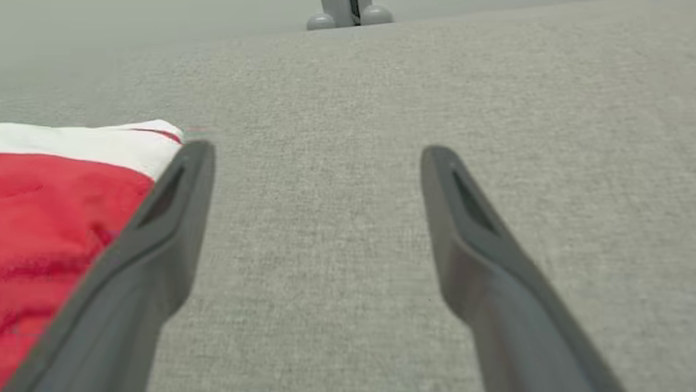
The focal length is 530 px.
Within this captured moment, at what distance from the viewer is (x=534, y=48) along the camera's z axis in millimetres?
304

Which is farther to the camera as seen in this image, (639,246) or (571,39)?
(571,39)

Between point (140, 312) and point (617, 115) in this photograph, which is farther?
point (617, 115)

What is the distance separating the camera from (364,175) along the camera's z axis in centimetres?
23.7

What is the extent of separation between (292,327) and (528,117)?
14.8 cm

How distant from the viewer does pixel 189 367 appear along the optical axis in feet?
0.600

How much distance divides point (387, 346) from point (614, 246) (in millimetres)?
88

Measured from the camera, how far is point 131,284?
0.074 meters

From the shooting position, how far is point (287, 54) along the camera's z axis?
34.4cm

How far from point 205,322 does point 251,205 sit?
57 millimetres

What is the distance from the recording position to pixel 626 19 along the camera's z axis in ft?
1.043

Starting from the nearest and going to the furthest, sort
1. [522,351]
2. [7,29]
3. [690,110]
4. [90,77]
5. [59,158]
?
[522,351] → [59,158] → [690,110] → [90,77] → [7,29]

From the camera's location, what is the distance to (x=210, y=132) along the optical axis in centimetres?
28.0

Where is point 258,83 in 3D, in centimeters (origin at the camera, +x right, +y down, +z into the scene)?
(-5.6, -6.9, 31.6)

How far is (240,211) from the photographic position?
23.2 centimetres

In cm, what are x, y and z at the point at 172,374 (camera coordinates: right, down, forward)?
(-6.0, 6.0, 18.2)

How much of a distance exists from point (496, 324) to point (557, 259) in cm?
12.7

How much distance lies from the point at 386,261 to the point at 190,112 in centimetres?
16.3

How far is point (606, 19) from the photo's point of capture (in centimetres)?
32.3

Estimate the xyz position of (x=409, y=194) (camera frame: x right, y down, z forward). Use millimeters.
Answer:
(25, -1, 224)

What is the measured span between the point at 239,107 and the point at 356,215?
11.6 centimetres

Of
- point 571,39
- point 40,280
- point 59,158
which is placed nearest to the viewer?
point 40,280

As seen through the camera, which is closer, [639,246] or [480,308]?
[480,308]
